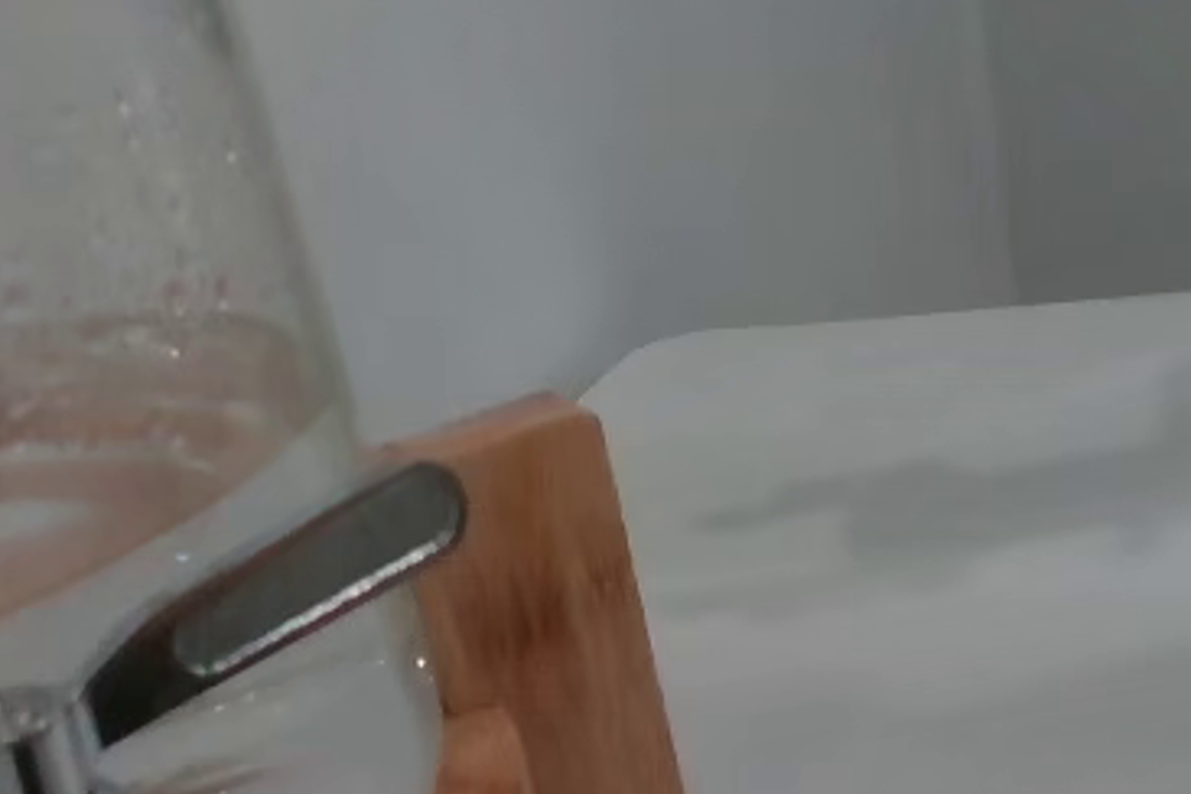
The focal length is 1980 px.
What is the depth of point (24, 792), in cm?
17.5
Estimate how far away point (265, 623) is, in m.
0.18
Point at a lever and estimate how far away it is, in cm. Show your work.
Location: (271, 593)
Edge pixels: (88, 704), (462, 488)
Size in pixels = √((462 - 88)² + (704 - 488)²) = 432 px
Physical size ≈ 4.0 cm
Depth = focal length × physical size / size in pixels = 1980 × 4.0 / 432 = 18.3 cm
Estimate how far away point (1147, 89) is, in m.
1.18
